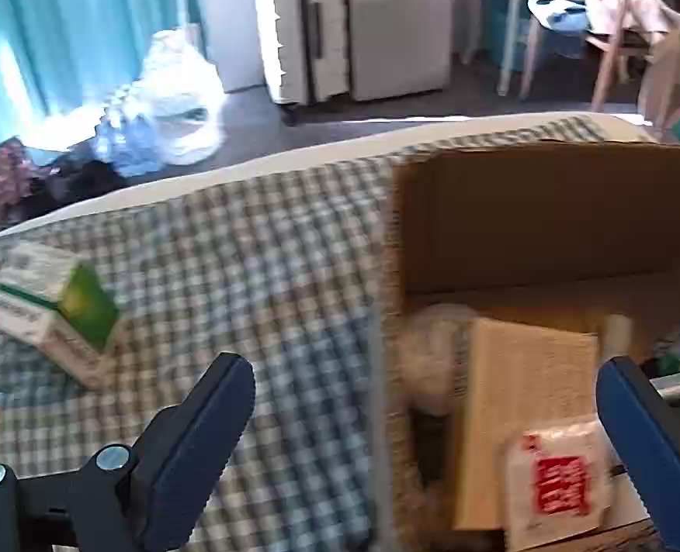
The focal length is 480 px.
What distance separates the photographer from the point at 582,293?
1.214ft

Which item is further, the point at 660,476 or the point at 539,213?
the point at 539,213

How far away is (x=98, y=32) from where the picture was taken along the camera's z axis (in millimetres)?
1672

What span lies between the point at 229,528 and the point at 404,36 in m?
1.70

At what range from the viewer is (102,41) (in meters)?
1.70

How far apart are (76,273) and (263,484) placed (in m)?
0.20

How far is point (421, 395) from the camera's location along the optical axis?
0.27m

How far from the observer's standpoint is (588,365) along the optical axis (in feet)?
0.74

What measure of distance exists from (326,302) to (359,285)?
0.03 metres

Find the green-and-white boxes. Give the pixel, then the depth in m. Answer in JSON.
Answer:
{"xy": [53, 312], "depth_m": 0.301}

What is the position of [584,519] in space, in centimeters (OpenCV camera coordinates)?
(11.4, 12.6, 19.4)

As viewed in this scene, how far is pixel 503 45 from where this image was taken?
1761mm

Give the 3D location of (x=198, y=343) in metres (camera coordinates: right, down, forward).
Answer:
(-0.117, 0.056, 0.378)

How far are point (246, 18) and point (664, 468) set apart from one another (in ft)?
6.77

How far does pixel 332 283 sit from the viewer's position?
39.7cm

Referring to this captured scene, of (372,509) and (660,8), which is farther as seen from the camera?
(660,8)

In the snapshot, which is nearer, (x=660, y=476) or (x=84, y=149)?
(x=660, y=476)

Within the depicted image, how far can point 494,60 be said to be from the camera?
6.280ft
